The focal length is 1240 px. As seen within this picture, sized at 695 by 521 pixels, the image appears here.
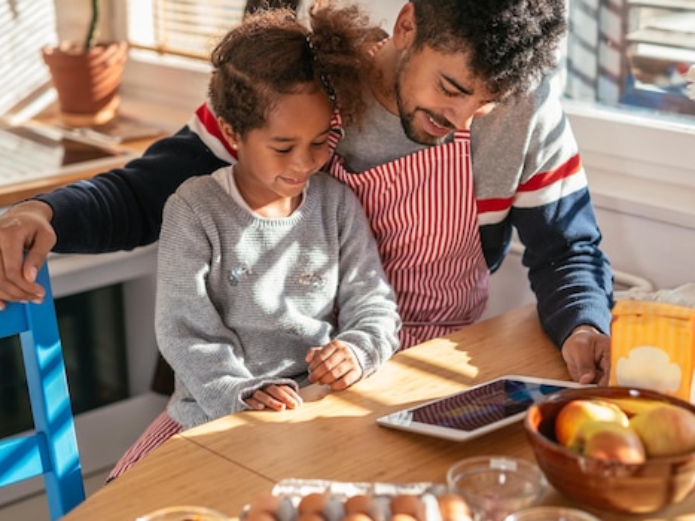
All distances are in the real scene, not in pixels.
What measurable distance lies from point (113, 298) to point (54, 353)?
107cm

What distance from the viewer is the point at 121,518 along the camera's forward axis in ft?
3.93

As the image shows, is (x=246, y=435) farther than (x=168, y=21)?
No

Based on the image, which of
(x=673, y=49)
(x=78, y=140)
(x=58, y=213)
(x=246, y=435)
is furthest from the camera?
(x=78, y=140)

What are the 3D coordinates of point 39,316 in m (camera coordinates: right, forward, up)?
(-0.37, 1.50, -0.07)

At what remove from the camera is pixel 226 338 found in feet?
5.47

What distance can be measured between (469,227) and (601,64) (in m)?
0.57

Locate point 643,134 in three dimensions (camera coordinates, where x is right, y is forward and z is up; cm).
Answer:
(50, 211, 21)

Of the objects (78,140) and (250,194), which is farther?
(78,140)

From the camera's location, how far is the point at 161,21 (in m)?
3.01

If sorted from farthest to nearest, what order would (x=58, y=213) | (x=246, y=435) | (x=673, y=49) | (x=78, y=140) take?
(x=78, y=140) > (x=673, y=49) > (x=58, y=213) > (x=246, y=435)

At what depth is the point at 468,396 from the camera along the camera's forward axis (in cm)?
145

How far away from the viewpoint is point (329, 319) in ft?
5.84

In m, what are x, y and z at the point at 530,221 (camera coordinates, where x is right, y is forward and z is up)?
(0.27, 1.83, 0.06)

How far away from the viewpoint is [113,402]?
8.54 feet

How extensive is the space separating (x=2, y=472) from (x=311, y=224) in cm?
55

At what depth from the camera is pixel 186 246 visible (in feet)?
5.45

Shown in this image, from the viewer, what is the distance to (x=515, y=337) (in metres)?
1.69

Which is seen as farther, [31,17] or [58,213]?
[31,17]

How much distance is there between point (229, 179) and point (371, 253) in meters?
0.23

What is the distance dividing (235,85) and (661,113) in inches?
33.3

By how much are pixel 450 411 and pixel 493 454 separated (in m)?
0.09

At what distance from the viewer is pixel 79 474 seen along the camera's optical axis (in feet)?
5.07
